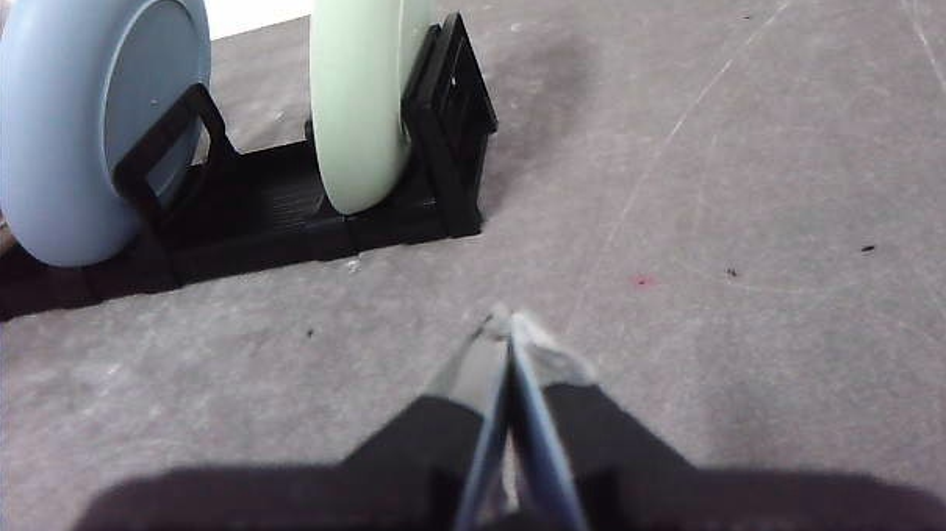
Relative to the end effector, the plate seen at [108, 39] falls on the left.
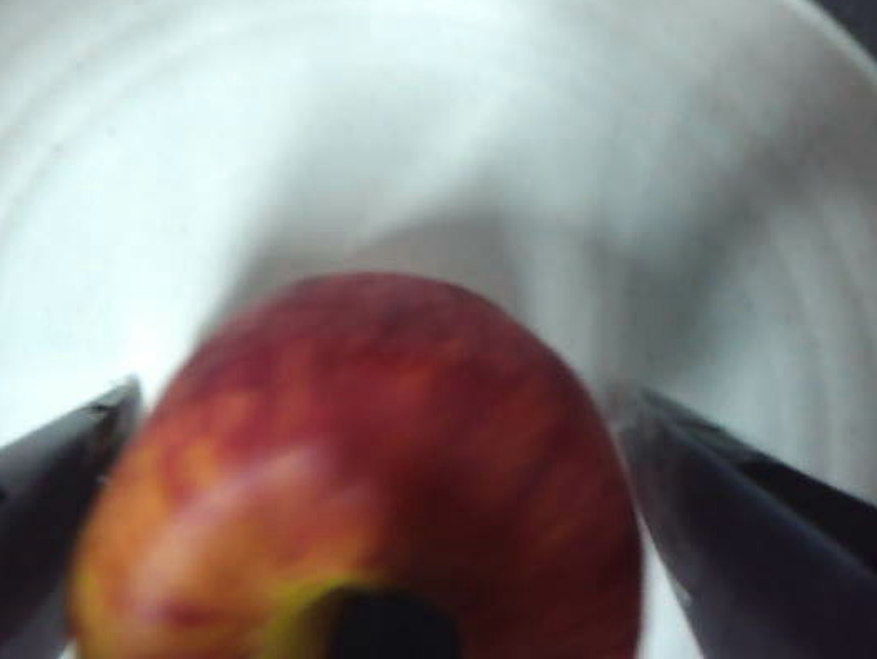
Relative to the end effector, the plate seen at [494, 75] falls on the right.
